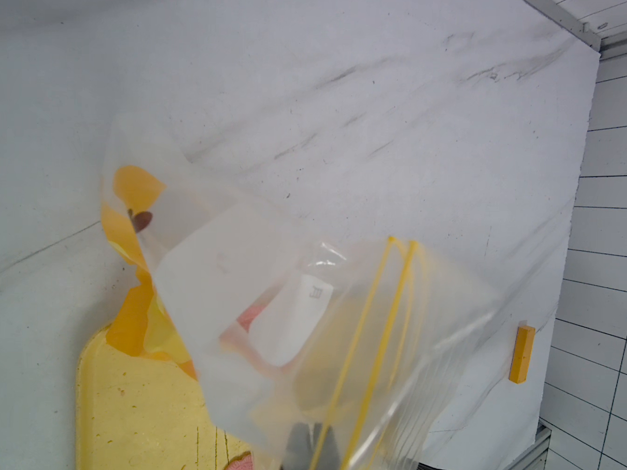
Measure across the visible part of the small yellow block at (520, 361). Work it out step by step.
True span ≈ 9.4 cm
Edge pixels: (517, 383), (527, 326)
Span in pixels = sqrt((527 - 517)^2 + (383 - 326)^2) = 58 px
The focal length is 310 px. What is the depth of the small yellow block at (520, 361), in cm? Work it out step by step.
Distance from the camera = focal length * true span / span in pixels = 310 * 9.4 / 58 = 50.2 cm
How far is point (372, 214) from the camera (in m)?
0.319
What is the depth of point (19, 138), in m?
0.173
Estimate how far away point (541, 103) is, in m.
0.456
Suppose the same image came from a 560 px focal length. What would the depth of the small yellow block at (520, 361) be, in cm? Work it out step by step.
Distance from the camera = focal length * true span / span in pixels = 560 * 9.4 / 58 = 90.8 cm
